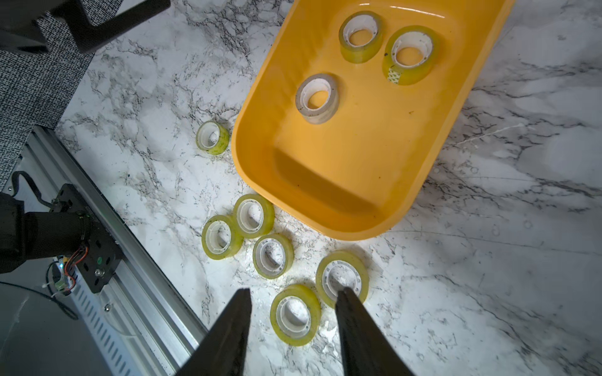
**Question:** Determine whether the greyer roll at (317, 97) or the flat roll at (295, 314) is closer to the gripper's fingertip.
**Answer:** The flat roll

